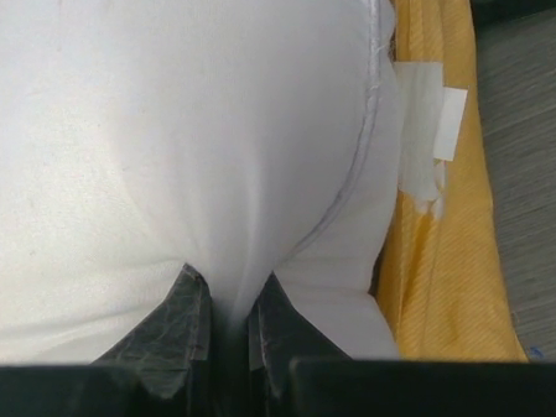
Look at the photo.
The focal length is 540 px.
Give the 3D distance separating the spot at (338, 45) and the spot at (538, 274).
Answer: about 0.243 meters
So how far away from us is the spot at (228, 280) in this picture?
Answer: about 0.121 meters
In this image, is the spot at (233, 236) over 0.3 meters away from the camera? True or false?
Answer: false
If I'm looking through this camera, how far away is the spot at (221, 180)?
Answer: about 0.127 meters
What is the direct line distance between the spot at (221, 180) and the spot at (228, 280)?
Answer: about 0.024 meters
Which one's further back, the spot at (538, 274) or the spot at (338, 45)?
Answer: the spot at (538, 274)
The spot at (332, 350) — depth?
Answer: about 0.086 meters
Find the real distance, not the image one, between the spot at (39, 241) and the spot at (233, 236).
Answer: about 0.054 meters
